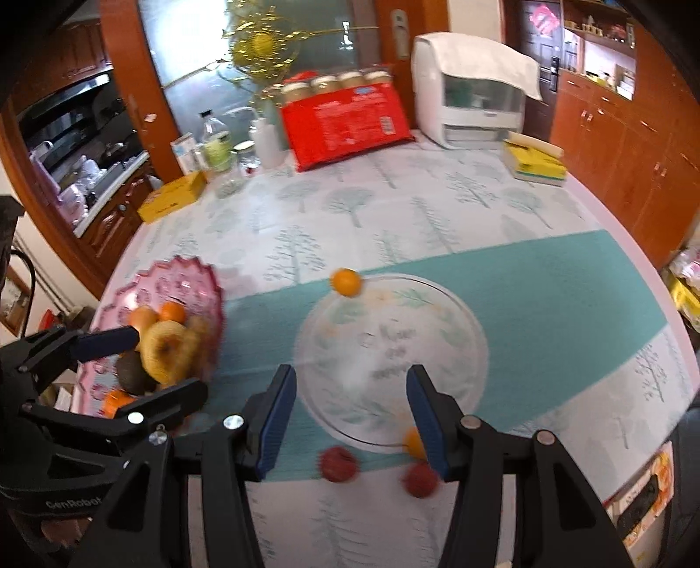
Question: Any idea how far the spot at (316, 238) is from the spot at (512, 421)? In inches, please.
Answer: 13.6 in

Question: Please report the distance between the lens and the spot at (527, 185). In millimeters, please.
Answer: 425 mm

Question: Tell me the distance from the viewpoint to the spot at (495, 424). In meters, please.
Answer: 0.207 m

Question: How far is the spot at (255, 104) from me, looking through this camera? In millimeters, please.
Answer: 557 mm

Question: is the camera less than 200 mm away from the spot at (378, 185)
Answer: nope

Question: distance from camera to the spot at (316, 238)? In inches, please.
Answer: 15.2 in

